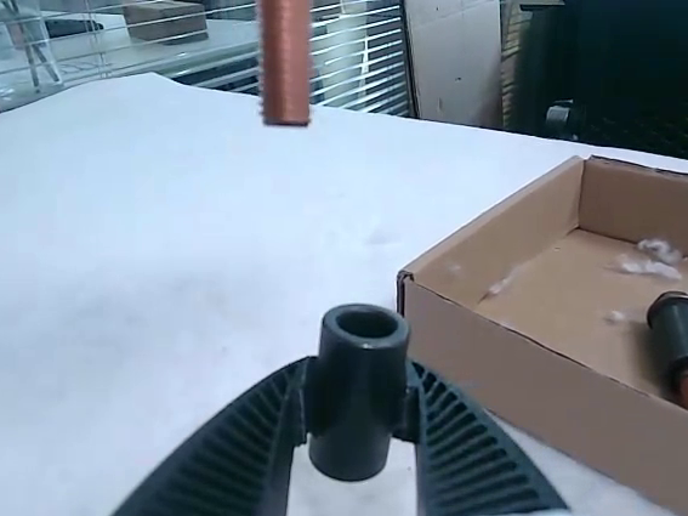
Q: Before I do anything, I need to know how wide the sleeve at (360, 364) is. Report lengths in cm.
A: 2.5
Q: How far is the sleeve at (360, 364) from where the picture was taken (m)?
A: 0.114
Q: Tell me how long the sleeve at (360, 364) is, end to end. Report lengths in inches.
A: 1.6
